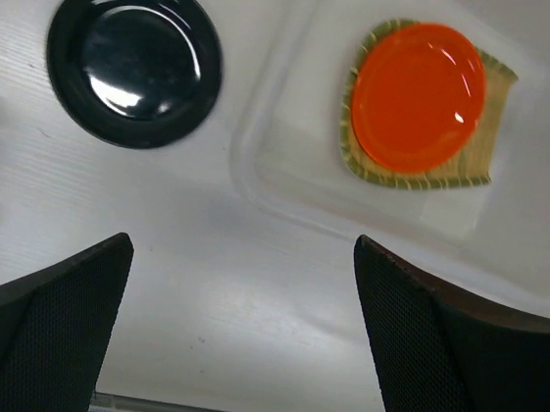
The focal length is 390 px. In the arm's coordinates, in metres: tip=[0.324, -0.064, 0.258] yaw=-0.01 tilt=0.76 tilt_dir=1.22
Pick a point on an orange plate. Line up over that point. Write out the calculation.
Orange plate: at (418, 100)
Spot straight below the gripper: (175, 172)
Offset right in the image ≈ 0.250 m
Offset up in the image ≈ 0.074 m
Image right, in the arm's axes = (cos(yaw), sin(yaw)) = (cos(-0.01), sin(-0.01)) = (1.000, -0.010)
Image up, in the arm's axes = (-sin(yaw), cos(yaw)) = (0.010, 1.000)
Move = offset right × image right + offset up × image up = 0.250 × (1.000, -0.010) + 0.074 × (0.010, 1.000) = (0.251, 0.071) m
Target = tip + move = (0.324, -0.064) + (0.251, 0.071) = (0.575, 0.007) m
Distance to move = √(0.251² + 0.071²) = 0.261 m
Already lined up (within 0.02 m)? 0.261 ≥ 0.02, so no
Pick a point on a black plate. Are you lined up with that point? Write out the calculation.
Black plate: at (134, 64)
Spot straight below the gripper: (175, 172)
Offset right in the image ≈ -0.034 m
Offset up in the image ≈ 0.100 m
Image right, in the arm's axes = (cos(yaw), sin(yaw)) = (cos(-0.01), sin(-0.01)) = (1.000, -0.010)
Image up, in the arm's axes = (-sin(yaw), cos(yaw)) = (0.010, 1.000)
Move = offset right × image right + offset up × image up = -0.034 × (1.000, -0.010) + 0.100 × (0.010, 1.000) = (-0.033, 0.100) m
Target = tip + move = (0.324, -0.064) + (-0.033, 0.100) = (0.291, 0.036) m
Distance to move = √((-0.033)² + 0.100²) = 0.105 m
Lined up (within 0.02 m)? 0.105 ≥ 0.02, so no
